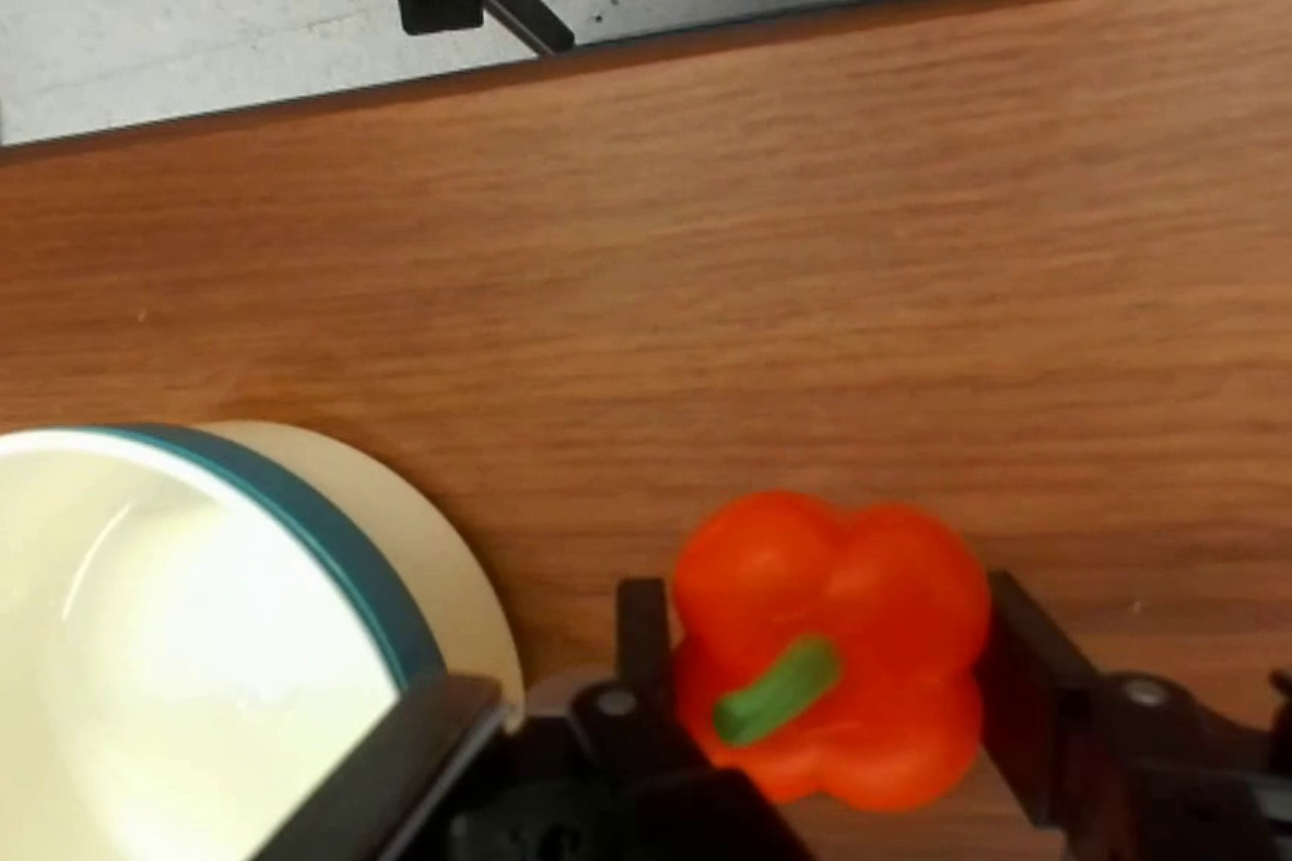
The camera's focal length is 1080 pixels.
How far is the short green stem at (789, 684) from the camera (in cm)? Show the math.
Physical size ≈ 2.0 cm
Endpoints: (719, 736), (835, 651)
Size in pixels = sqrt((835 - 719)^2 + (736 - 651)^2) = 144 px
Depth = focal length * physical size / size in pixels = 1080 * 2.0 / 144 = 15.0 cm
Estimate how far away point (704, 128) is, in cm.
20.9
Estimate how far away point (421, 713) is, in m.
0.12
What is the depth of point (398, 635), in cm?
16.6
